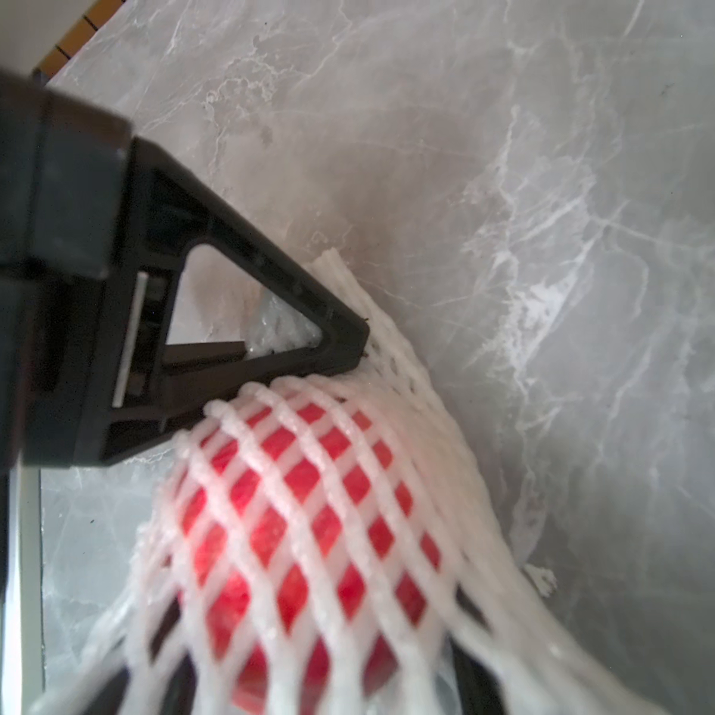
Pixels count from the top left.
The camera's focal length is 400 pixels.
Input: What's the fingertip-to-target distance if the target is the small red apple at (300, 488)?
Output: roughly 28 mm
